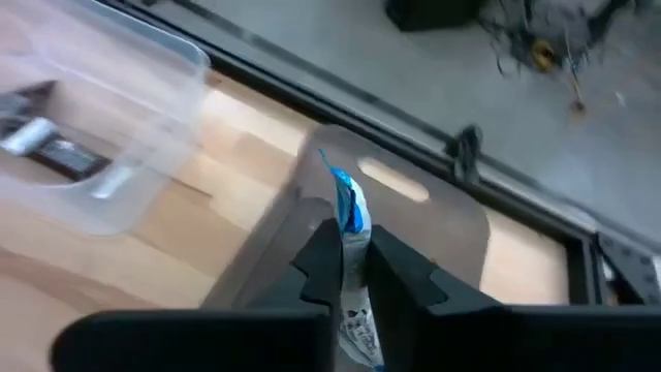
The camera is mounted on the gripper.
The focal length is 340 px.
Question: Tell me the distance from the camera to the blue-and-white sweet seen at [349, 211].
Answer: About 99 mm.

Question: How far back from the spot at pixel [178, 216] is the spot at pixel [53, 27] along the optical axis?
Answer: Approximately 68 mm.

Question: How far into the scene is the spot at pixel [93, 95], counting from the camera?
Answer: 295 mm, roughly.

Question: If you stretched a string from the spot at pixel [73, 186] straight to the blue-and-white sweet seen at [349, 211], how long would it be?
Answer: 236 mm

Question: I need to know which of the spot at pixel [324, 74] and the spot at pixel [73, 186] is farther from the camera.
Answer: The spot at pixel [324, 74] is farther.

